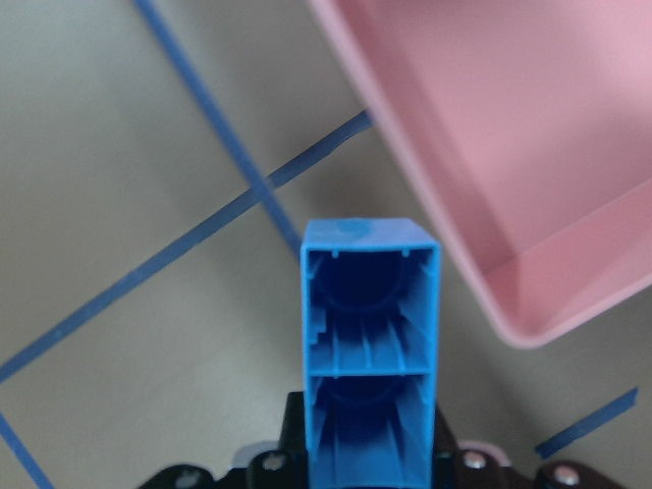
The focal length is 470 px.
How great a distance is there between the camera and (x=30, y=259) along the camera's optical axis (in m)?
0.32

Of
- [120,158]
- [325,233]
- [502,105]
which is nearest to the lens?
[325,233]

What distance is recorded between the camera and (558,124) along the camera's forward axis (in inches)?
11.14

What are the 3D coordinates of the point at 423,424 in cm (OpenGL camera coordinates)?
(2.5, -4.7, -12.5)

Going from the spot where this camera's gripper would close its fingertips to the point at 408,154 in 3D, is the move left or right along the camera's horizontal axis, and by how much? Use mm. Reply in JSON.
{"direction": "right", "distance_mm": 21}

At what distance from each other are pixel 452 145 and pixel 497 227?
57mm

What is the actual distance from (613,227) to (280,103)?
8.07 inches

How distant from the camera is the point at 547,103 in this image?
0.28 meters

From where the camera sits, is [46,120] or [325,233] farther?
[46,120]

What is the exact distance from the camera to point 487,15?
0.924 ft

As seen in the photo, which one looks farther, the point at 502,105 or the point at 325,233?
the point at 502,105

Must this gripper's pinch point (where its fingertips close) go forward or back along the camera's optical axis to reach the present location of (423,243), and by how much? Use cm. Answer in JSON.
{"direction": "back", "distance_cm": 3.7}

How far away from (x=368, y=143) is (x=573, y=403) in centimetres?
21.1

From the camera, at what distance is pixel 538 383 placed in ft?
0.99

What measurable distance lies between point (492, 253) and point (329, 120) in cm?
13.0

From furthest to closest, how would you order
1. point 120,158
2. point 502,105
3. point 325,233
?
1. point 120,158
2. point 502,105
3. point 325,233

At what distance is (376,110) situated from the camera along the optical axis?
0.638 ft

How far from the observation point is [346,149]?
29.6cm

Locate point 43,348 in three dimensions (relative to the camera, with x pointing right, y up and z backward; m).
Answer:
(-0.195, -0.070, -0.322)

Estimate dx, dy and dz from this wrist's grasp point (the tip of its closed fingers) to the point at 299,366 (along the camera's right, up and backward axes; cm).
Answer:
(-3.2, -2.2, -15.1)

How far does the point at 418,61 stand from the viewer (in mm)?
287

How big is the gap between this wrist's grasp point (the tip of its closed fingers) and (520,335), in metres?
0.08

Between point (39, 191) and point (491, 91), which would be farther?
point (39, 191)

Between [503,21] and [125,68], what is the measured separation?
0.773 feet

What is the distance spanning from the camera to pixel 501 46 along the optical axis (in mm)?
283

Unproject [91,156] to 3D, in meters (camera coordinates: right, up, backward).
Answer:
(-0.155, 0.059, -0.308)

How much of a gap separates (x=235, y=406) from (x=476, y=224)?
0.20 metres
